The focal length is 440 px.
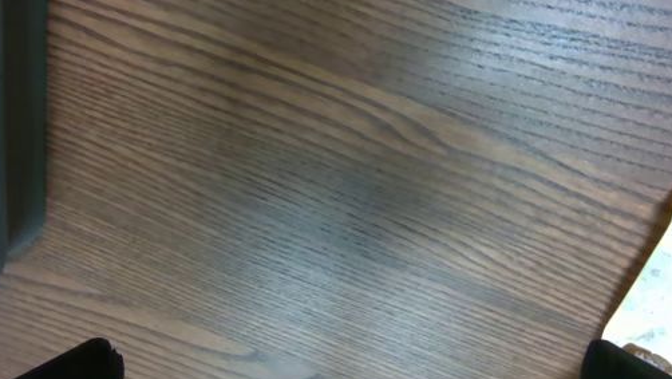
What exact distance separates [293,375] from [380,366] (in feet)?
0.166

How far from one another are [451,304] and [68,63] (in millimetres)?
215

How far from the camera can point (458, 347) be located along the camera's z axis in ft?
0.724

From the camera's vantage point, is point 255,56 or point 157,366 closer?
point 255,56

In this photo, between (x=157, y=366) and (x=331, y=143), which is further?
(x=157, y=366)

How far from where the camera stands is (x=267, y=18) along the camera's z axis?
18.4cm

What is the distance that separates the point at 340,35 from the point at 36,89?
144mm

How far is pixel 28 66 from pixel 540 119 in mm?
225

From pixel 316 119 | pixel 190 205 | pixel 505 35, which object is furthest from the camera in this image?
pixel 190 205

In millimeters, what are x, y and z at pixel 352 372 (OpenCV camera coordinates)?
(9, 102, 236)

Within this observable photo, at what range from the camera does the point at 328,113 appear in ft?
0.631

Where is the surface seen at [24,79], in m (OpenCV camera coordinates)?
(-0.140, -0.049, 0.200)

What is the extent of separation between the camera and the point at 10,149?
203 millimetres

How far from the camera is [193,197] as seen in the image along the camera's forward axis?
0.708 feet

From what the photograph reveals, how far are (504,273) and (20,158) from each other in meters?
0.238

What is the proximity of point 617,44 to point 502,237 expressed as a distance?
90 mm

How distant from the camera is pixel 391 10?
17.5 cm

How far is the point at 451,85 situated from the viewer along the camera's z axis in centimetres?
18.1

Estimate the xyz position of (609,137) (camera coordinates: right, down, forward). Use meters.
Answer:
(0.113, -0.022, 0.177)

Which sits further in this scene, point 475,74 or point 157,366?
point 157,366

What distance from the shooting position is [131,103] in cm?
20.5

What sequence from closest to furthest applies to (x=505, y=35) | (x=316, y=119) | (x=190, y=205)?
(x=505, y=35)
(x=316, y=119)
(x=190, y=205)

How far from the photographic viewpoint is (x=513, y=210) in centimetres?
19.4
